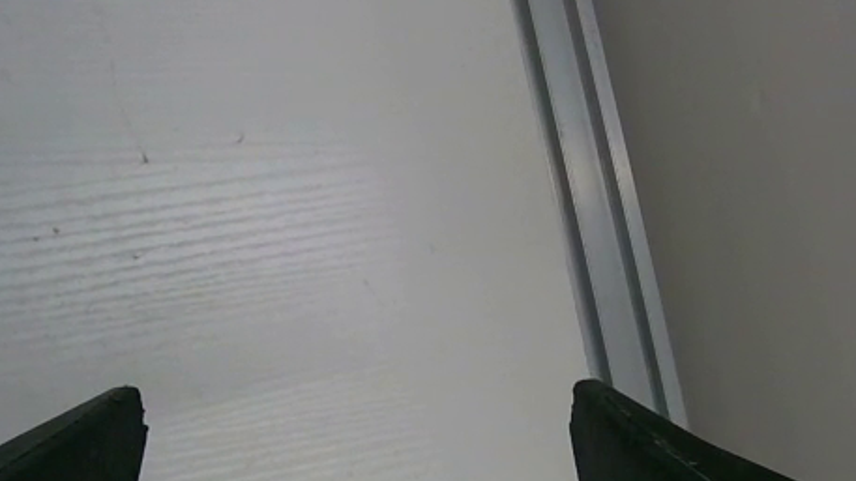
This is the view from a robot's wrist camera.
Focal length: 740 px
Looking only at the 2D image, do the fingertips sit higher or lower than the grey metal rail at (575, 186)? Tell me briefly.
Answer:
In the 2D image, the fingertips appear lower than the grey metal rail at (575, 186).
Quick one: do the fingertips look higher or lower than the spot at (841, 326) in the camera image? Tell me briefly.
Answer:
The fingertips are lower in the camera image.
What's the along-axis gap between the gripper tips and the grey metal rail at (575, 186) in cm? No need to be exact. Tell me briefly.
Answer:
Estimated 19 centimetres.
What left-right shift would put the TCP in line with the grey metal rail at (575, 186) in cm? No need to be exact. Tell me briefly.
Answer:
Estimate: 10 centimetres to the right.
